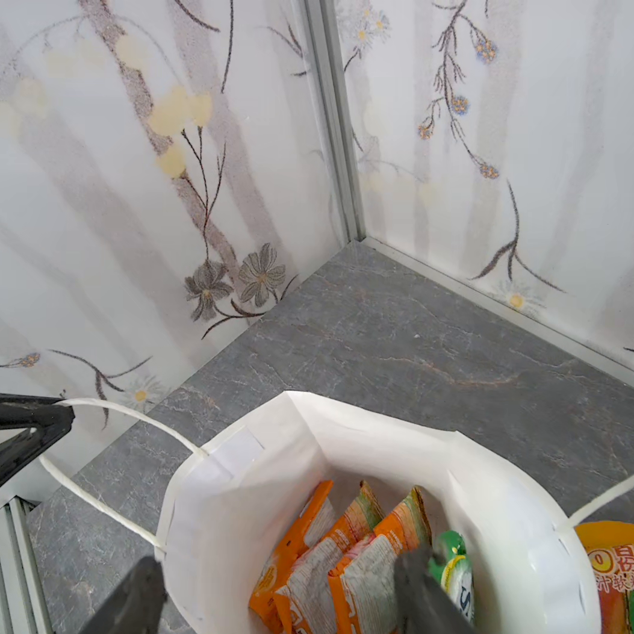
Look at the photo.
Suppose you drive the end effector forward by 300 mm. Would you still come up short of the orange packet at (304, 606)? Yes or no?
No.
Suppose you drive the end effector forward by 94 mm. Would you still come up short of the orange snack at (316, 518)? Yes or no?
Yes.
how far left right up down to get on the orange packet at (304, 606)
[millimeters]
25 mm right, then 198 mm down.
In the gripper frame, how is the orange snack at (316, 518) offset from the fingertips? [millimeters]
37 mm right, then 172 mm down, then 177 mm forward.
